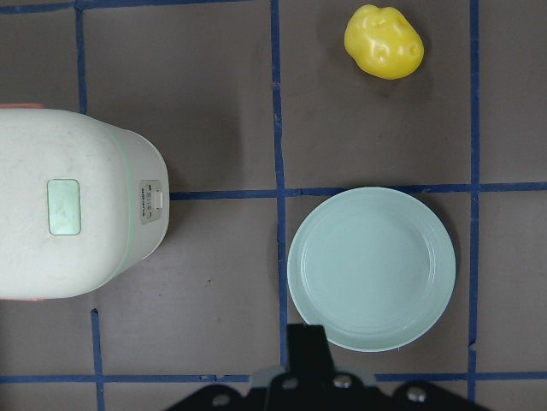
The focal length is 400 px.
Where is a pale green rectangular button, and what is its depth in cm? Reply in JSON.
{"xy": [63, 192], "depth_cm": 31.8}
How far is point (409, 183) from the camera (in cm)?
49.2
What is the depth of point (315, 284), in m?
0.495
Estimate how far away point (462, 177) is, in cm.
48.8
